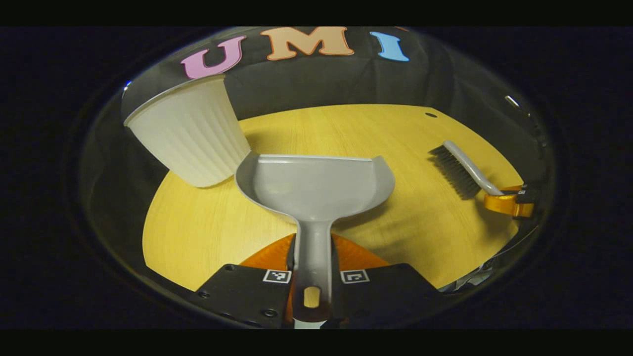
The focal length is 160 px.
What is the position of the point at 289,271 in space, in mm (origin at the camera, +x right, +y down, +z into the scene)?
(-16, 63, 79)

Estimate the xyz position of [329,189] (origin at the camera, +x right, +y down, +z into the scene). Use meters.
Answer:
(0.016, 0.014, 0.195)

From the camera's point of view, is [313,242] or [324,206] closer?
[313,242]

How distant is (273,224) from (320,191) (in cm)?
7.3

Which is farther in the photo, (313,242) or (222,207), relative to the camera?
(222,207)

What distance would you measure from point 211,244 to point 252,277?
0.146 meters

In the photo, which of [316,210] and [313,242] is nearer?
[313,242]

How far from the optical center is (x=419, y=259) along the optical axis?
0.399ft

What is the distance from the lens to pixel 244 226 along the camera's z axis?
6.92 inches

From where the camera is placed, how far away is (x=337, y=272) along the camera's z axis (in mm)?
74

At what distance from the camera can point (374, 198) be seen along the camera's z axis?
178 mm

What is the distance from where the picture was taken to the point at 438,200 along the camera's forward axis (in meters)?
0.171

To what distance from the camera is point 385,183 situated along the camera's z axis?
176 mm

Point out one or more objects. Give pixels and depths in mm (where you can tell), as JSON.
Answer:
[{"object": "yellow wooden table", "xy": [345, 129]}, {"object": "white ribbed garbage bin", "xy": [191, 133]}, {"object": "broom", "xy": [459, 168]}, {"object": "grey dustpan", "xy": [315, 185], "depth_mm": 199}]

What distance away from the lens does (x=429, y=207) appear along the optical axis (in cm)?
16.6

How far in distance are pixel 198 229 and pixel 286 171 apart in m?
0.170

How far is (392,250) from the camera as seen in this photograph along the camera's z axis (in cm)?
13.7

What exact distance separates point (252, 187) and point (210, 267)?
0.445ft
